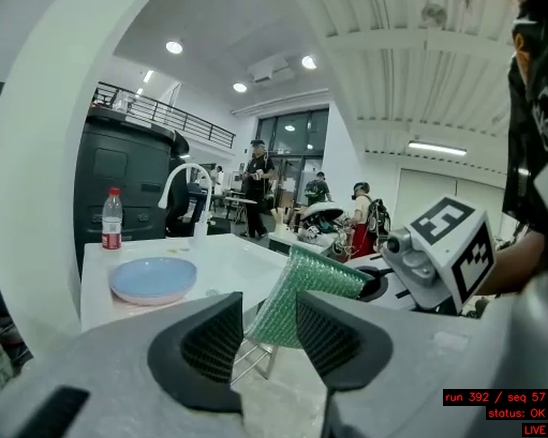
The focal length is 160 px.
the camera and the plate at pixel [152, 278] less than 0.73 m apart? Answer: yes
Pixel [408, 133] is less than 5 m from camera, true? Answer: yes
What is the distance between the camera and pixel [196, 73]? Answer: 4.26 m
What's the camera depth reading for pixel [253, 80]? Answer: 4.60 m
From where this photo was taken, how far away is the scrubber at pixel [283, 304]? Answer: 0.14 m
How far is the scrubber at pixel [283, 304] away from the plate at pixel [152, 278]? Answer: 0.47 m
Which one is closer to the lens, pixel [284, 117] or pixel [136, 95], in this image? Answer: pixel [136, 95]
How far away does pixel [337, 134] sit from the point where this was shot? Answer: 4.49 m
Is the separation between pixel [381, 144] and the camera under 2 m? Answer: no
